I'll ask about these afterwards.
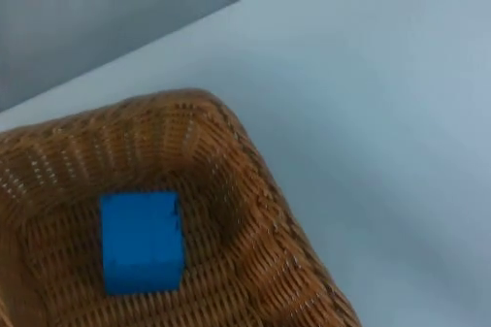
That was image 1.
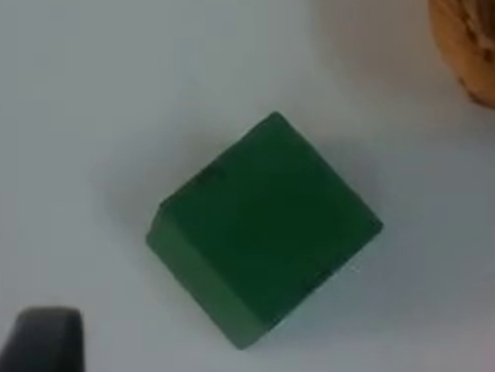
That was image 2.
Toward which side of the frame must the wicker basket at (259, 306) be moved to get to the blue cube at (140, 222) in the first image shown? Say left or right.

left

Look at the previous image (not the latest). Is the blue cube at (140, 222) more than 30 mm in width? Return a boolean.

true

